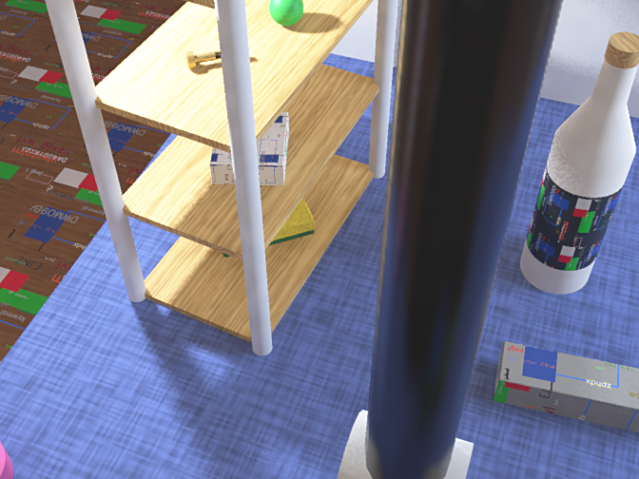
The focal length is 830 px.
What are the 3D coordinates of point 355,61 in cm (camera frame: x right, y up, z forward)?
(5.2, 26.0, 120.5)

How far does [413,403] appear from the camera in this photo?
1.671 ft

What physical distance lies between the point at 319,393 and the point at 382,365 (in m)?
0.337

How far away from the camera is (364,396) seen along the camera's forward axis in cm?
82.9

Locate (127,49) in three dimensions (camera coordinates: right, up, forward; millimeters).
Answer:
(-619, 612, 2651)

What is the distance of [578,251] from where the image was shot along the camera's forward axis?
0.863 meters

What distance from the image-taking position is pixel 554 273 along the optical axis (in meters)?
0.893

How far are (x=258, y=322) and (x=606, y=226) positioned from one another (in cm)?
36.8

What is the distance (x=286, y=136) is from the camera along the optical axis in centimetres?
84.8

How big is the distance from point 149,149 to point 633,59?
1.782 m

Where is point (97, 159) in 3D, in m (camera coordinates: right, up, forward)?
(-0.203, 0.074, 0.751)

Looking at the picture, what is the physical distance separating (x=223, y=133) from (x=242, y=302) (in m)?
0.270

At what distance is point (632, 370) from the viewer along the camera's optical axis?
0.803 m

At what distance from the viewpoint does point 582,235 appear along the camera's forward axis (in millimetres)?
844

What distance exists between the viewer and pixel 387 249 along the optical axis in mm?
436

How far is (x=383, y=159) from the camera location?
1020 millimetres

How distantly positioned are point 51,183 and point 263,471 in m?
1.653
